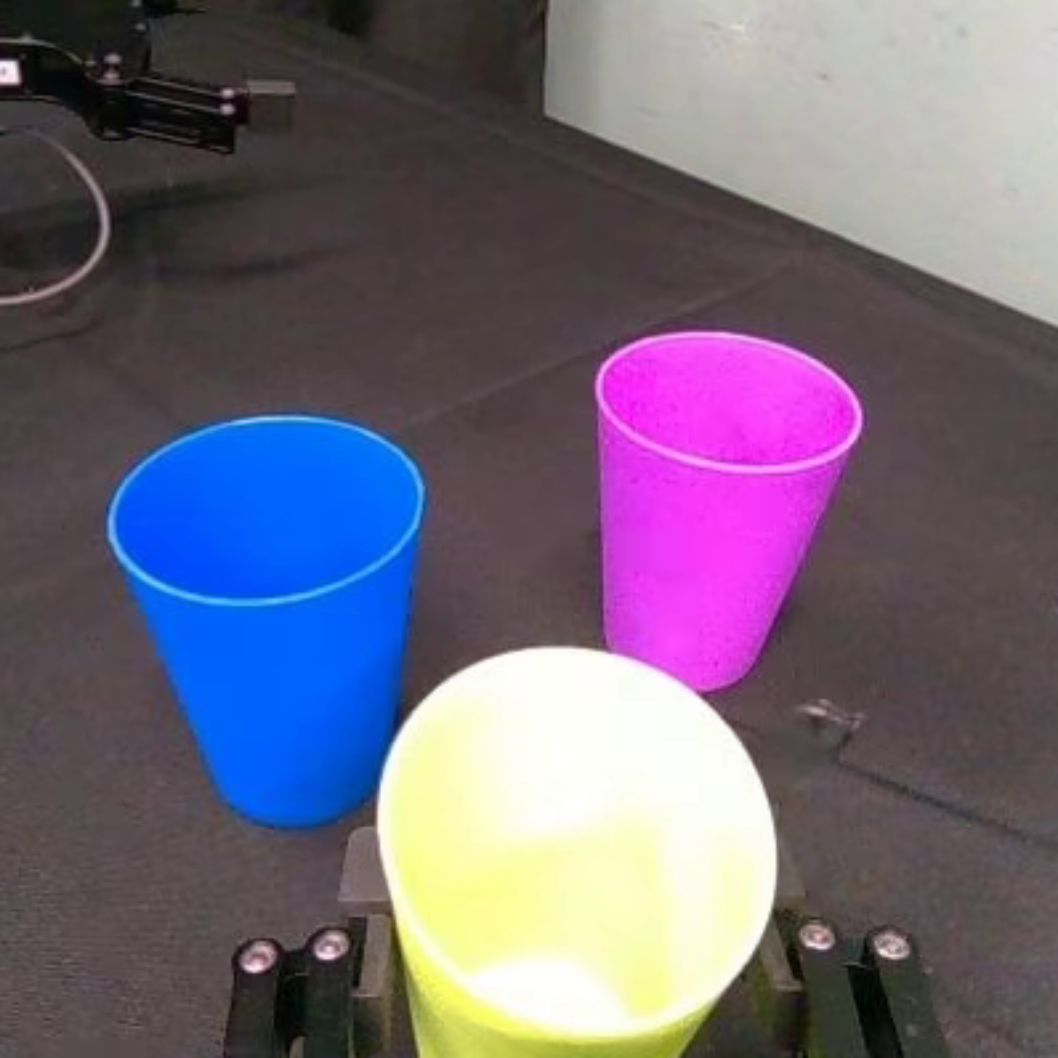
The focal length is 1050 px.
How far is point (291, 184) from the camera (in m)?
0.564
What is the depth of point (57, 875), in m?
0.237
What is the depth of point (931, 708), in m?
0.286
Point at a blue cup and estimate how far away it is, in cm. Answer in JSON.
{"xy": [264, 535], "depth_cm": 25.2}
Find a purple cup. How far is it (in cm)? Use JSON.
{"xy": [727, 429], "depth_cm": 29.1}
